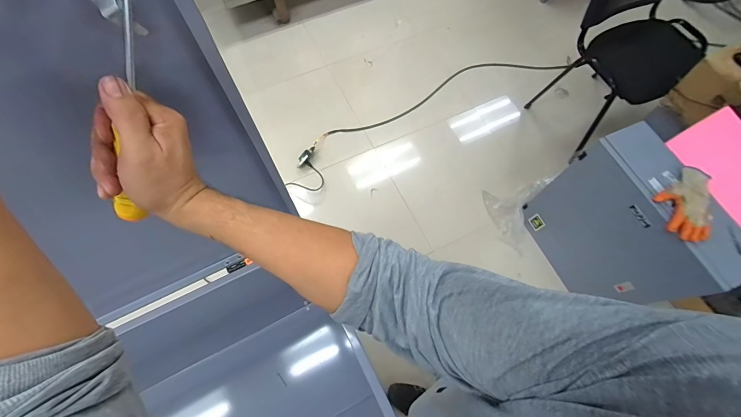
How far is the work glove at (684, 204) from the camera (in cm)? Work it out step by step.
Endpoints: (685, 166), (685, 241)
True size ≈ 21.2 cm
Size in the image = 241 − 166 = 75 px
Focal length ≈ 340 px
Depth = focal length × true size ÷ size in the image = 340 × 21.2 ÷ 75 = 96.1 cm
